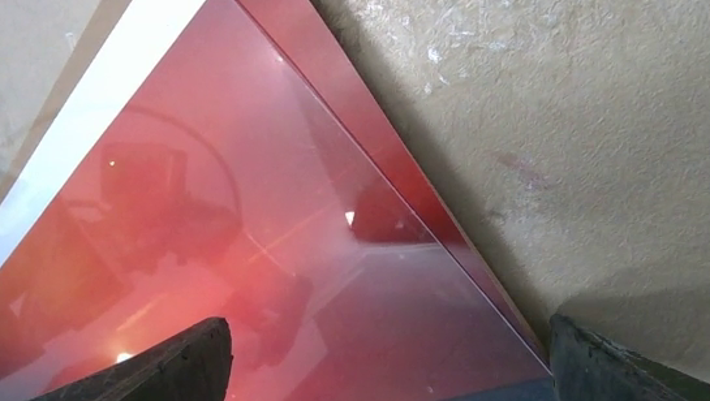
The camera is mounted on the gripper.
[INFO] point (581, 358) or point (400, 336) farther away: point (400, 336)
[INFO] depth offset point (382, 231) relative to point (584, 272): 1 in
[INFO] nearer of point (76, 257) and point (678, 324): point (678, 324)
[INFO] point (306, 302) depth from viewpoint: 7 in
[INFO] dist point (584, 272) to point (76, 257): 9 in
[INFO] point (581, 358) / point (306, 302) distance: 4 in
